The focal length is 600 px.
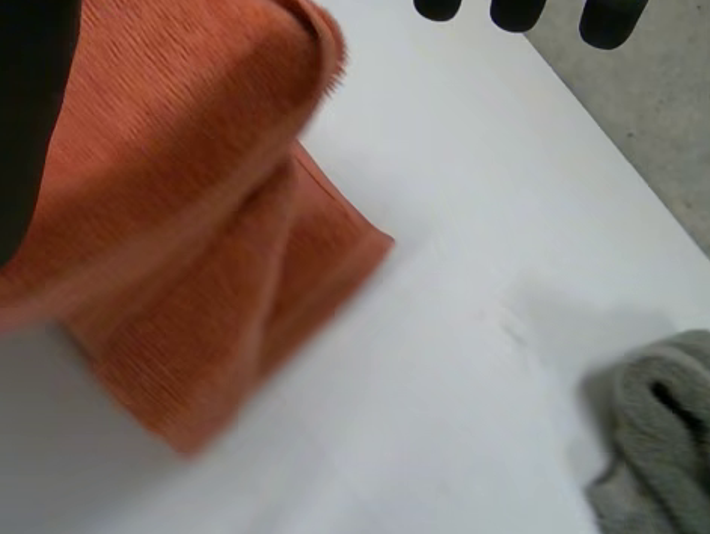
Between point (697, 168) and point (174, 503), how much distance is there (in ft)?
2.039

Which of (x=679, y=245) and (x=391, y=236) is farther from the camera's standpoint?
(x=679, y=245)

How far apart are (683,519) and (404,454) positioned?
0.159 meters

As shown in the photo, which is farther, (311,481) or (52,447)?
(311,481)

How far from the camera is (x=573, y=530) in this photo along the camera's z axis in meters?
0.313

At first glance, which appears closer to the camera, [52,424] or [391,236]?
[52,424]

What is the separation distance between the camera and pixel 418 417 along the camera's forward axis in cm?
28.5

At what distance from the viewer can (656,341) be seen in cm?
47.3

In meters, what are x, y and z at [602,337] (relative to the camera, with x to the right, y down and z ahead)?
(0.172, 0.048, 0.424)

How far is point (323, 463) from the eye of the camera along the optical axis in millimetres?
243

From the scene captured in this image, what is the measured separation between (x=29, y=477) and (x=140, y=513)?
37 millimetres

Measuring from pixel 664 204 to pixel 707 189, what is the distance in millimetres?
44

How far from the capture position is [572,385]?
0.372m

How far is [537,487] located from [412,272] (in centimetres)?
12.7

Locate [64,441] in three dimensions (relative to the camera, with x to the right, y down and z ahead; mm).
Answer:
(-93, 56, 189)

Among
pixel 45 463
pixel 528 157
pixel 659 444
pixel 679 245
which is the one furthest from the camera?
pixel 679 245

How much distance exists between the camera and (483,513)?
0.281 m

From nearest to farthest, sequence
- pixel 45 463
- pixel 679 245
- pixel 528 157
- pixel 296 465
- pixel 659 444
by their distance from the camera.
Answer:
pixel 45 463, pixel 296 465, pixel 659 444, pixel 528 157, pixel 679 245

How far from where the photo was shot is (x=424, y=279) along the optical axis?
1.099 feet

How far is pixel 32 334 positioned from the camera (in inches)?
7.72

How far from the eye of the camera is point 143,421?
0.663ft

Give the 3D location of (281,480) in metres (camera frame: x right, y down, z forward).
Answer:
(-0.028, 0.081, 0.229)

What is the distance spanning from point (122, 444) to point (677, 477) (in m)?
0.275
